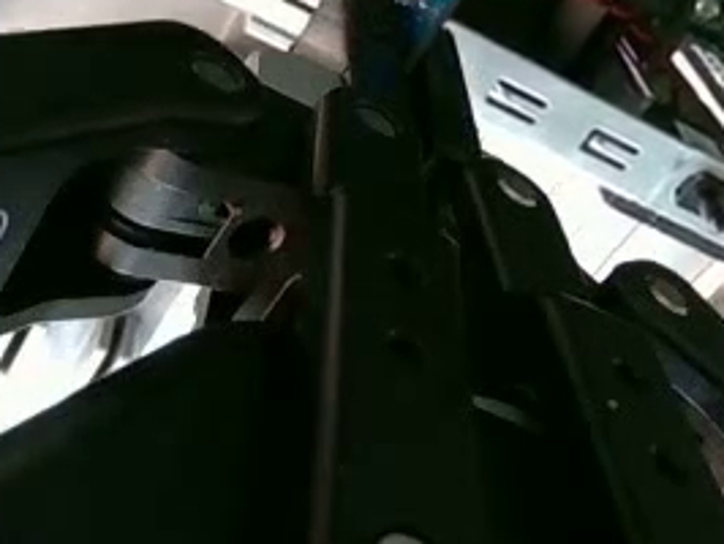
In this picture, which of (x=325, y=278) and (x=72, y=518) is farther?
(x=325, y=278)

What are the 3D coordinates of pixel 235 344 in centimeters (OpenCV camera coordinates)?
(-1.0, 0.6, 9.0)

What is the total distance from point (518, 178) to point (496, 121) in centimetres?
7.9

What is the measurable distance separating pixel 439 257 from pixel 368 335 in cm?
1.8

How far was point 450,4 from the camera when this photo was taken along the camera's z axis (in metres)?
0.151

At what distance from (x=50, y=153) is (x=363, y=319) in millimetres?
32

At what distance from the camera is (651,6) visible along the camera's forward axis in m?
0.213

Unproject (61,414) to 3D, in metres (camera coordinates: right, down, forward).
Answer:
(-0.021, 0.010, 0.076)

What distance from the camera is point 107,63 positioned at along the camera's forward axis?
107 millimetres

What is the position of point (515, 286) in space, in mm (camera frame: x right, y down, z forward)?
(15, 1, 111)

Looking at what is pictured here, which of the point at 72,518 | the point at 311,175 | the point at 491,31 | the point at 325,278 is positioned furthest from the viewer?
the point at 491,31

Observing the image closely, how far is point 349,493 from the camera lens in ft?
0.236

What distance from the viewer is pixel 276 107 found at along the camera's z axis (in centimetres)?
12.4

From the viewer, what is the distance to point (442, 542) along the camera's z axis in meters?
0.072

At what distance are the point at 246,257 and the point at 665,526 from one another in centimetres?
4.9

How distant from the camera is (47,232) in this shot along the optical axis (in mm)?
108

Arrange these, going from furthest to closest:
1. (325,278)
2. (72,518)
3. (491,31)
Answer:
(491,31), (325,278), (72,518)

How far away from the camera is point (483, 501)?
0.078 meters

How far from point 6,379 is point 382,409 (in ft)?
1.385

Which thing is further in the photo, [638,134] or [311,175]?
[638,134]

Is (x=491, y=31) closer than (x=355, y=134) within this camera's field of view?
No

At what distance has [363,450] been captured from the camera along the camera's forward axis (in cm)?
7.6

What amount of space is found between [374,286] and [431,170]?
0.044m
